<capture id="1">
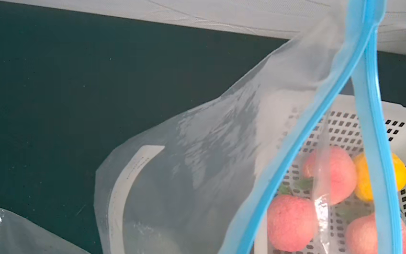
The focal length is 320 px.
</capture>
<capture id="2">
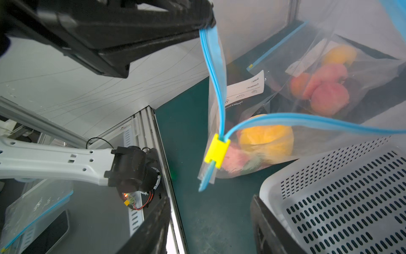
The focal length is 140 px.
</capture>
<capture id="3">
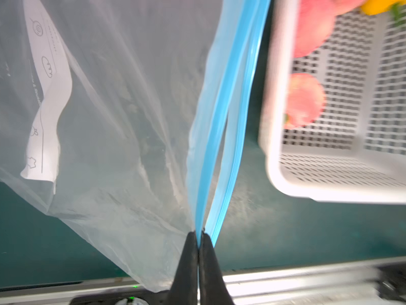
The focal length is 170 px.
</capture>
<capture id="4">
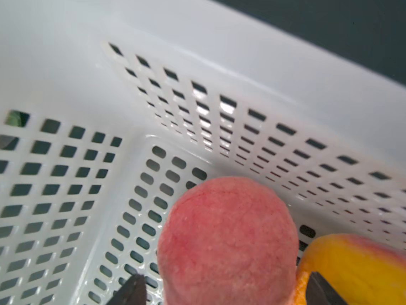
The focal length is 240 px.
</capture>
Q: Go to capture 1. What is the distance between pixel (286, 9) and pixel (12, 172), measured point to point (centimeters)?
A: Approximately 48.0 centimeters.
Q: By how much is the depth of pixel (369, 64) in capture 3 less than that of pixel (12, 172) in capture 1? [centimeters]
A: 14.1 centimeters.
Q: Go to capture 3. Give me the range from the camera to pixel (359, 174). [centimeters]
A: Approximately 24.9 centimeters.
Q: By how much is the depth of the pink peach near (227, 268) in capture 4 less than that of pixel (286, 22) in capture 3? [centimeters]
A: 6.9 centimeters.
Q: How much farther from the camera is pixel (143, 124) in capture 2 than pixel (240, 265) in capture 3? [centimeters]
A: 23.8 centimeters.
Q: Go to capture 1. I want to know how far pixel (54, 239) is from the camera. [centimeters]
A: Approximately 39.4 centimeters.
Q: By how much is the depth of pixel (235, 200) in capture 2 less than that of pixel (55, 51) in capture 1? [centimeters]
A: 19.2 centimeters.
